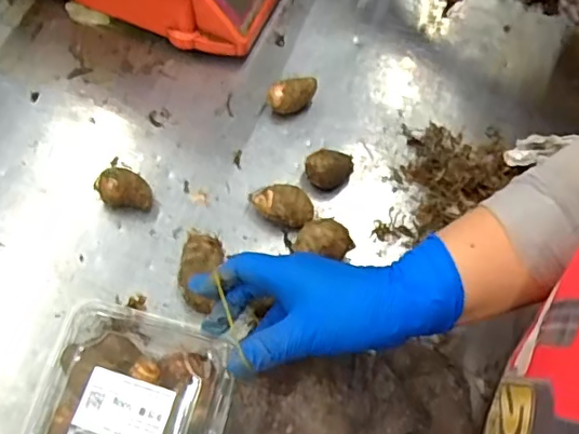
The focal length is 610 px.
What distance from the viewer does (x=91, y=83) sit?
603 mm

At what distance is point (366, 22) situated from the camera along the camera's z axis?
644 mm

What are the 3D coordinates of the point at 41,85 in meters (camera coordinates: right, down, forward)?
(-0.246, -0.130, 0.602)

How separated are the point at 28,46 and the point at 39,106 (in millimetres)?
70

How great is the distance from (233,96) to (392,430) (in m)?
0.346

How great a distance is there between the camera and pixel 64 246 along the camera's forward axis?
532 millimetres

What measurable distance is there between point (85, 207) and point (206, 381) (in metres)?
0.213

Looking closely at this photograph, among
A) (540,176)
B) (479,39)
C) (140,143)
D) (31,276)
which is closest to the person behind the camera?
(540,176)

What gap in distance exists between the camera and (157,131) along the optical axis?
586 millimetres

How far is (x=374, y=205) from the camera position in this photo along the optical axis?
1.845ft

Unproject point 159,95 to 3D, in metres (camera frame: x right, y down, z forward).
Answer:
(-0.127, -0.119, 0.596)

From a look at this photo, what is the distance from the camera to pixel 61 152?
57.0 centimetres

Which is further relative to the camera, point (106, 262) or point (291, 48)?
point (291, 48)

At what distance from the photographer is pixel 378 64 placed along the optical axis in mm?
629

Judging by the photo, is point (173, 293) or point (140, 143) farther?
point (140, 143)

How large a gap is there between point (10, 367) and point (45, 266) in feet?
0.289

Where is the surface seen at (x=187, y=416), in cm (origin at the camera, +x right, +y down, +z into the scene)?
(-6.9, 13.5, 41.3)

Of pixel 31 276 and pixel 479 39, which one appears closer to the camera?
pixel 31 276

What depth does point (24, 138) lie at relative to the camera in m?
0.580

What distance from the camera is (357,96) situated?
0.611 meters

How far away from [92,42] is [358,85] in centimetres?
27.5

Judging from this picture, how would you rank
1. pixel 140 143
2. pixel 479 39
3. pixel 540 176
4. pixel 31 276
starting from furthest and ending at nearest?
1. pixel 479 39
2. pixel 140 143
3. pixel 31 276
4. pixel 540 176

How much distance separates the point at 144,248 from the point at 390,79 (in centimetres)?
29.7
